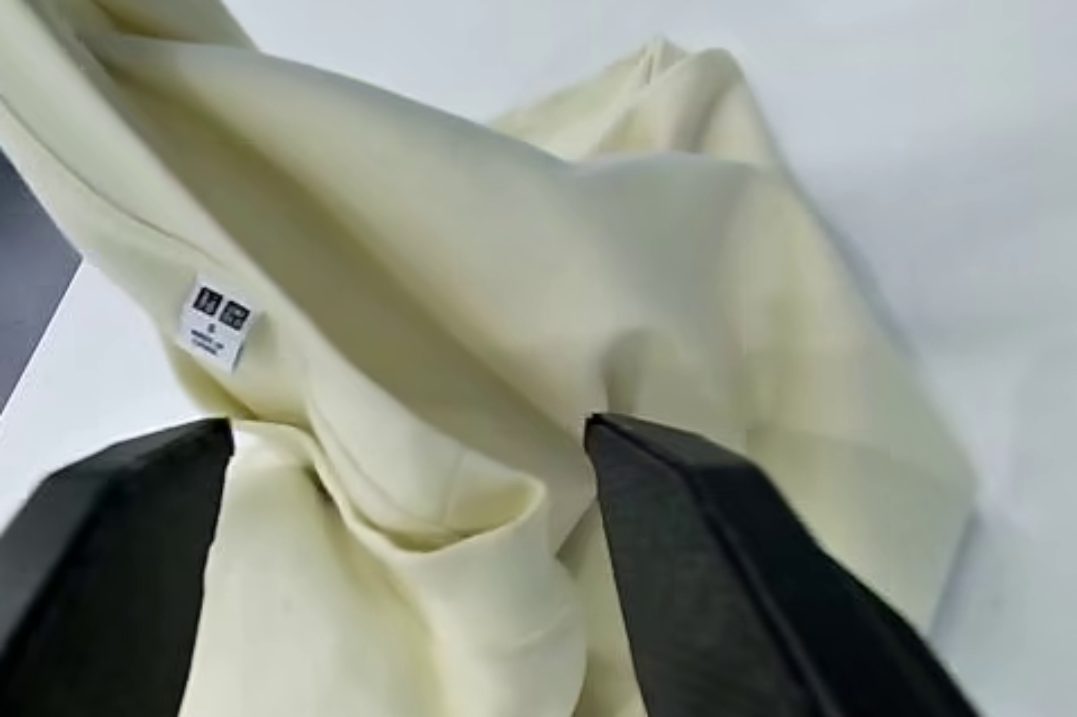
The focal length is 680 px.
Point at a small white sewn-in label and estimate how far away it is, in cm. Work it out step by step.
Pixel: (216, 320)
Edge pixels: (185, 308), (245, 338)
Apparent span = sqrt((245 - 185)^2 + (338 - 308)^2) = 67 px
Actual span: about 1.3 cm
Depth = focal length * actual span / apparent span = 680 * 1.3 / 67 = 13.2 cm
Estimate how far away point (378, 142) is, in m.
0.116
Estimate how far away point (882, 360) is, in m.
0.161
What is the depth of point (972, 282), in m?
0.163
